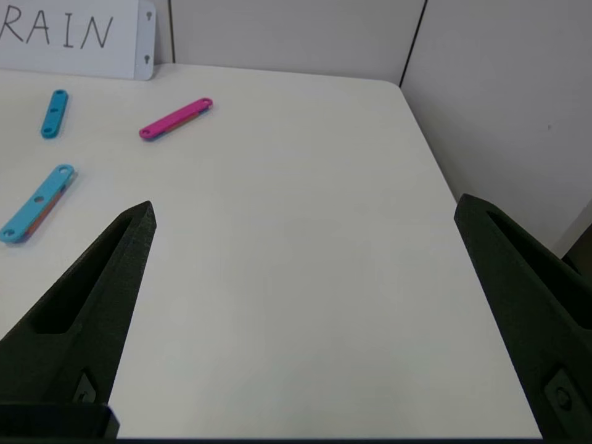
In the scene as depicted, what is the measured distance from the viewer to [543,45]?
449 millimetres

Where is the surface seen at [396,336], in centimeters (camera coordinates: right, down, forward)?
(8.4, 9.7, 34.2)

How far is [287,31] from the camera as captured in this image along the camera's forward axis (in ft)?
2.160

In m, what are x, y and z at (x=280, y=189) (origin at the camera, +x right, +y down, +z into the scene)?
(-0.019, -0.038, 0.467)

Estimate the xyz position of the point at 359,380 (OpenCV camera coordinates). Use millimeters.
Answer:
(49, 122, 310)

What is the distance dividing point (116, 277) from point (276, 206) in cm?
34.8

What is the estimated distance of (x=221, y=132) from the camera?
21.24 inches

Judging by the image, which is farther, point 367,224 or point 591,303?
point 367,224

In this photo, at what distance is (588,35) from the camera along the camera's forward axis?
401 millimetres

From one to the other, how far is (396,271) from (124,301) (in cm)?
32.6

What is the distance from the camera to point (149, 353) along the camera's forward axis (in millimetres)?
304

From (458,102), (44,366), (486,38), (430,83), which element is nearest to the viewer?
(44,366)

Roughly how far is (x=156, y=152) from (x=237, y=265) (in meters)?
0.207

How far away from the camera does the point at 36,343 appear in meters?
0.075

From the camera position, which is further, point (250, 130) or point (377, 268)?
point (250, 130)

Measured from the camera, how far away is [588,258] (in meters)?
1.286

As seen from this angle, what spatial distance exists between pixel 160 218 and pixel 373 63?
485mm

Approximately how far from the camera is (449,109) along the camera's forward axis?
0.612m

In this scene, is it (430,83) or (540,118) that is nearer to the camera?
(540,118)

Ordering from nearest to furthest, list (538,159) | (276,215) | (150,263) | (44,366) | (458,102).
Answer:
(44,366) → (150,263) → (276,215) → (538,159) → (458,102)

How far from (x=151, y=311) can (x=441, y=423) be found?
0.790ft

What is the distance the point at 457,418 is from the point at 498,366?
0.064 m

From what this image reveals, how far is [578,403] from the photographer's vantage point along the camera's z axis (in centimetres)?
8.0
